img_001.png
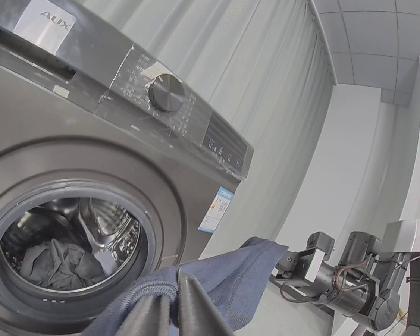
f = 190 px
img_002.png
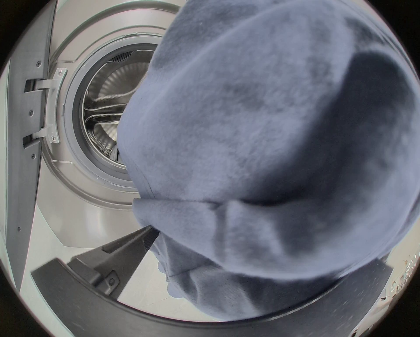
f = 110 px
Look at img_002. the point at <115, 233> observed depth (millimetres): 261
